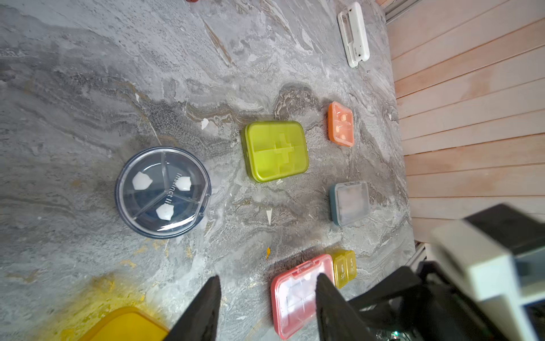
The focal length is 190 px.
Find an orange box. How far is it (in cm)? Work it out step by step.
Position in the image: (339, 114)
Edges: (340, 104), (341, 145)
Size in the image = √((341 - 340)² + (145 - 104)²) = 41 px
Real size ≈ 7.1 cm
Depth = focal length · real size / size in the image = 190 · 7.1 / 41 = 32.9 cm
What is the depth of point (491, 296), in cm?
10.0
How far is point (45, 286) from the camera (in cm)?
13.0
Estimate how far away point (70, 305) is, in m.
0.136
